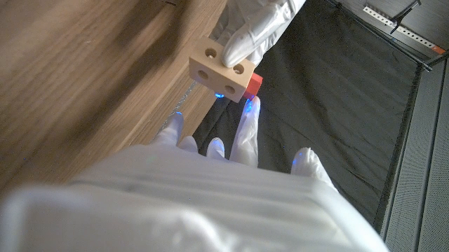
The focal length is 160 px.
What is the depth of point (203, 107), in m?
0.553
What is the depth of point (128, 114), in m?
0.240
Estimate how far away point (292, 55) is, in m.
0.766
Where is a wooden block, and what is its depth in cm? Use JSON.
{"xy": [218, 69], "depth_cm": 14.8}
